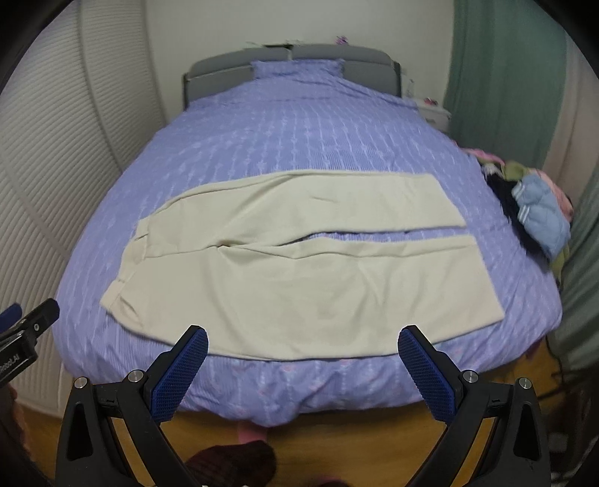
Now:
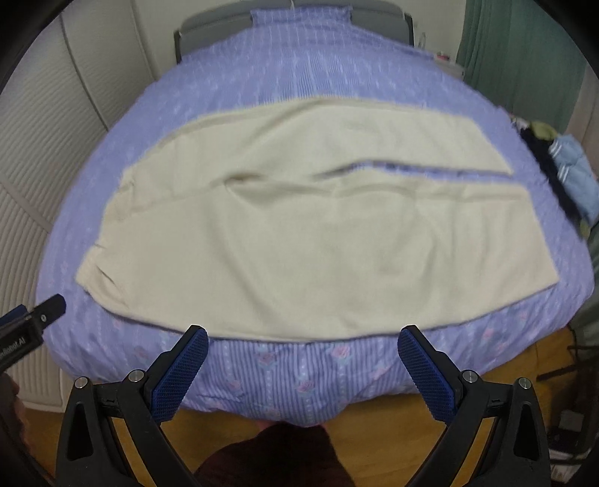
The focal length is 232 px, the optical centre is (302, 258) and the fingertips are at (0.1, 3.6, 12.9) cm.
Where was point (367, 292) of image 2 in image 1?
[309, 328]
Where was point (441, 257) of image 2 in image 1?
[372, 305]
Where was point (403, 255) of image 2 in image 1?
[338, 304]
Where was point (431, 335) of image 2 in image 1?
[360, 363]
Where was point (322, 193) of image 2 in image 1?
[285, 256]
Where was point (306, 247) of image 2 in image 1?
[269, 295]
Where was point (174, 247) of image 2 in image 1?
[179, 289]
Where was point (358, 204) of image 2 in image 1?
[310, 266]
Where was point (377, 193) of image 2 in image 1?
[326, 255]
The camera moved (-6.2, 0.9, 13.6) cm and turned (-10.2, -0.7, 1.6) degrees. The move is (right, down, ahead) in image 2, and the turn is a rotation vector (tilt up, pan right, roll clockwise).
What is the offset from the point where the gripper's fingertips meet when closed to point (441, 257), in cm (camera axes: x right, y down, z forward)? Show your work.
In image 1: (372, 305)
Lens distortion: too large to triangulate
Estimated depth ≈ 29.4 cm
Right of the camera ≈ 20.2 cm
Down from the camera ≈ -0.1 cm
From the fingertips = (right, down, depth) - fingertips = (20.2, -0.1, 29.4) - (0.1, 3.6, 12.9) = (20.1, -3.7, 16.5) cm
Is that point where the fingertips would close? no
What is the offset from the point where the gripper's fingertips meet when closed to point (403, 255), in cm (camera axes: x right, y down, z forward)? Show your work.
In image 1: (338, 304)
Lens distortion: too large to triangulate
Estimated depth ≈ 29.3 cm
Right of the camera ≈ 13.6 cm
Down from the camera ≈ -0.4 cm
From the fingertips = (right, down, depth) - fingertips = (13.6, -0.4, 29.3) - (0.1, 3.6, 12.9) = (13.5, -4.0, 16.4) cm
Is that point where the fingertips would close? no
